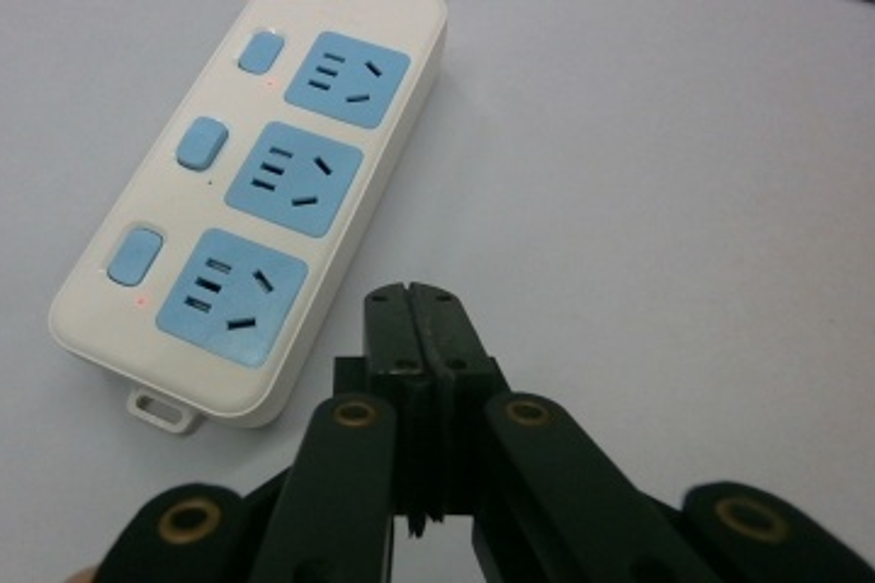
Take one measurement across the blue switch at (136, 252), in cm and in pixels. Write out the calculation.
True size ≈ 1.9 cm
Edge pixels: (119, 284), (150, 228)
Size in pixels = √((150 − 119)² + (284 − 228)²) = 64 px
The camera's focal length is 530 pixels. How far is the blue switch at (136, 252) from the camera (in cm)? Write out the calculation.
Distance = focal length × true size ÷ size in pixels = 530 × 1.9 ÷ 64 = 15.7 cm
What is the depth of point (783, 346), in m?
0.174
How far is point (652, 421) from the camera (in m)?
0.166
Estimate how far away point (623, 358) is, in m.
0.173
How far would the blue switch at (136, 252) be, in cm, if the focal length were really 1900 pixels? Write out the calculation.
Distance = focal length × true size ÷ size in pixels = 1900 × 1.9 ÷ 64 = 56.4 cm
